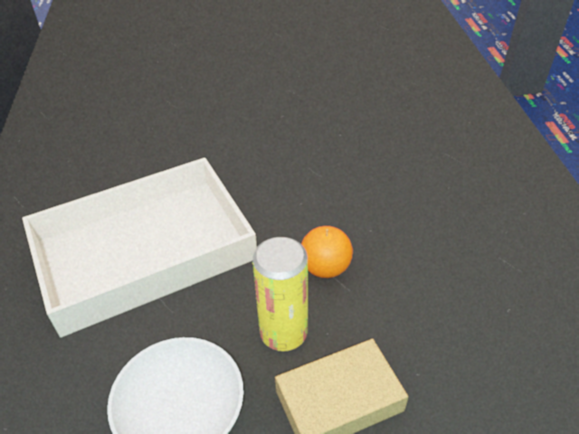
Say the depth of the tray at [136, 244]. I need it in centimetres.
Roughly 72.9 cm
Say the depth of the box at [341, 391]. I need it in centimetres.
Roughly 54.7 cm
Say the depth of the can at [281, 292]. I need it in centimetres.
Roughly 53.7 cm
Say the depth of the spot at pixel [336, 113]. I need it in centimetres.
Roughly 93.2 cm
